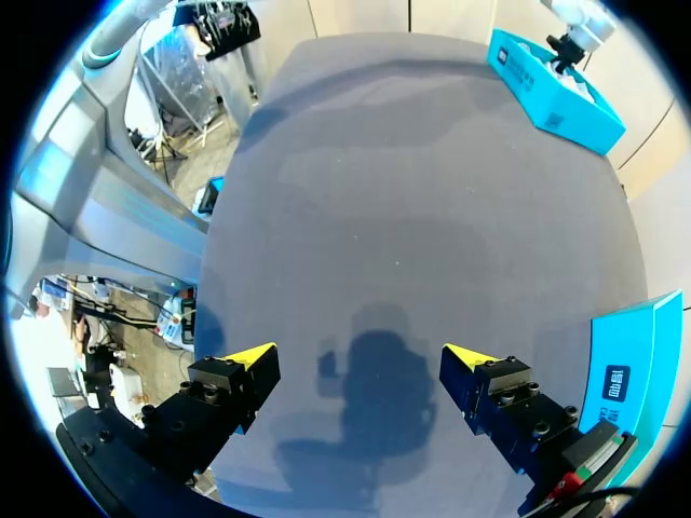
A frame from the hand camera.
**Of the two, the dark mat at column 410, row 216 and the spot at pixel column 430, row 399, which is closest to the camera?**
spot at pixel column 430, row 399

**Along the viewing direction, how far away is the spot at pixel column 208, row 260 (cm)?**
30.9

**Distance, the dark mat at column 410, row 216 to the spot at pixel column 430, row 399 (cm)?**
23.6

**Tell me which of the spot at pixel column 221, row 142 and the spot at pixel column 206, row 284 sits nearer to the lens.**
spot at pixel column 206, row 284

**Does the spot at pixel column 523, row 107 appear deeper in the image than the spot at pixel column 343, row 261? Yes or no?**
yes

